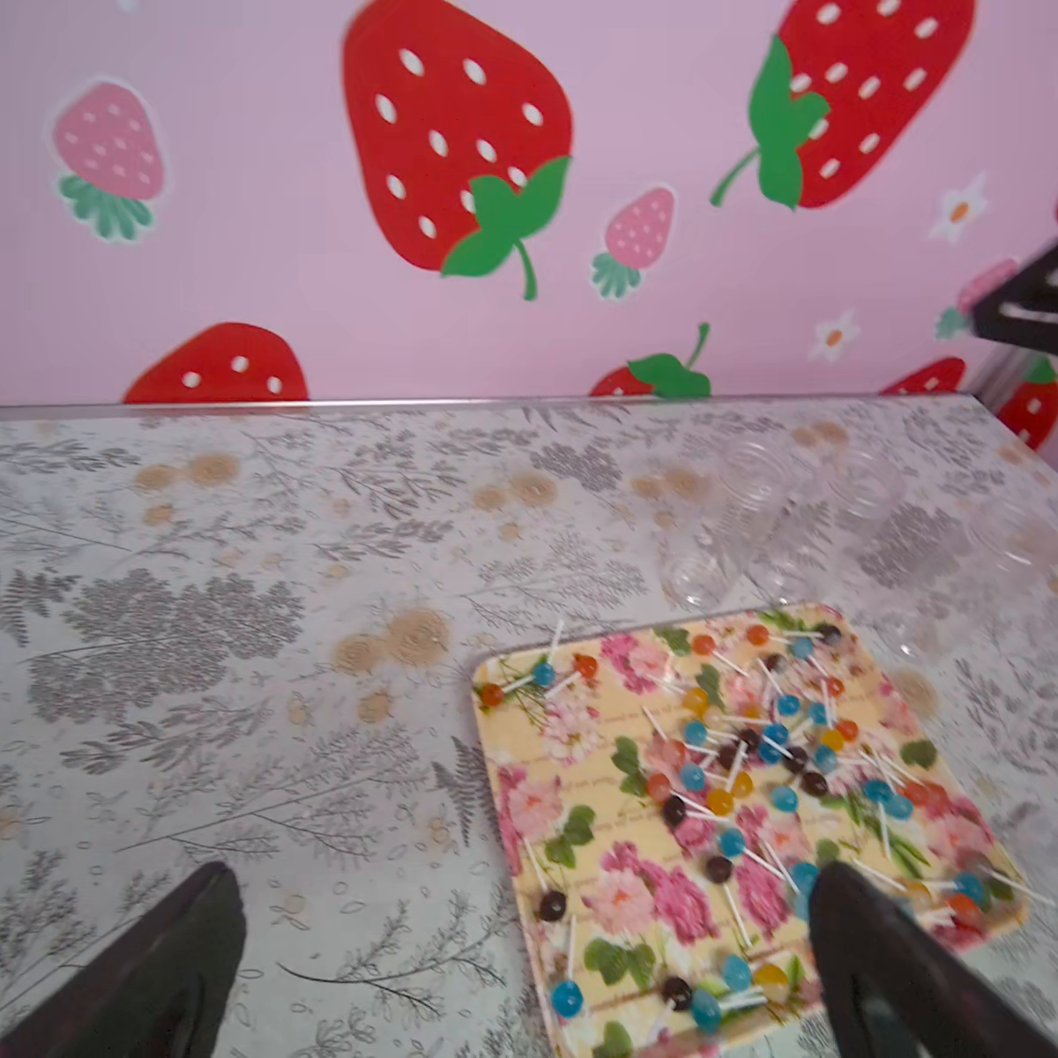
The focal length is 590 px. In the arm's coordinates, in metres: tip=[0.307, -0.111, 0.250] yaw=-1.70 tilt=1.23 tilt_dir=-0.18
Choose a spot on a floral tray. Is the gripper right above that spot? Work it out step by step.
Floral tray: pixel (531, 824)
Where the gripper would land: (455, 1052)
Error right in the image ≈ 0.034 m
Error up in the image ≈ 0.094 m
Image right, in the arm's axes = (cos(yaw), sin(yaw)) = (cos(-1.70), sin(-1.70)) = (-0.129, -0.992)
Image up, in the arm's axes = (-sin(yaw), cos(yaw)) = (0.992, -0.129)
Move = error right × image right + error up × image up = 0.034 × (-0.129, -0.992) + 0.094 × (0.992, -0.129) = (0.089, -0.046) m
New position = tip + move = (0.307, -0.111) + (0.089, -0.046) = (0.396, -0.157) m
Distance to move = √(0.089² + (-0.046)²) = 0.100 m
Lined up (within 0.02 m)? 0.100 ≥ 0.02, so no
